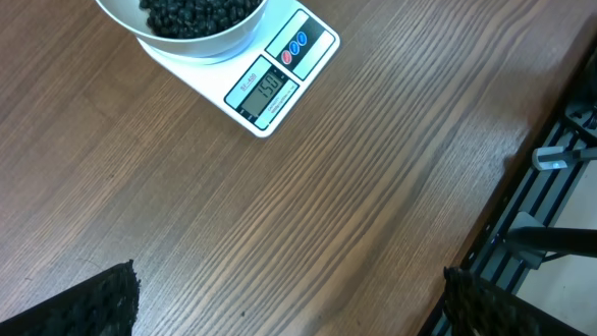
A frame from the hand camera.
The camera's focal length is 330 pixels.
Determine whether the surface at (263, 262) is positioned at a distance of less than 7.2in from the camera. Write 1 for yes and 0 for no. 0
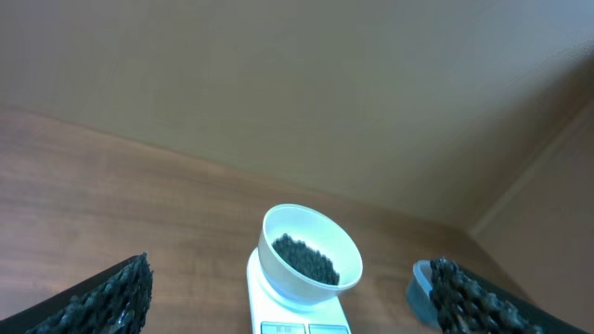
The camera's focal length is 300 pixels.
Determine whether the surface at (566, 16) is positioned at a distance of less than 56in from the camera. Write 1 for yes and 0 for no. 1
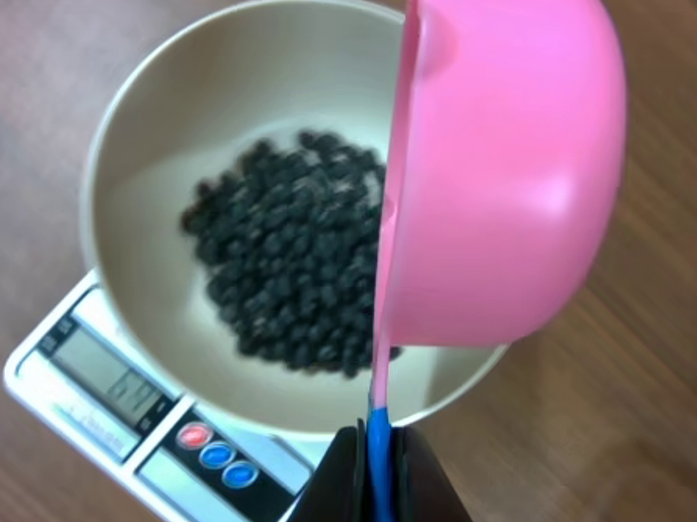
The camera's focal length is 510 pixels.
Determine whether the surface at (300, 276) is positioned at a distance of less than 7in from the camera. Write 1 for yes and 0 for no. 0
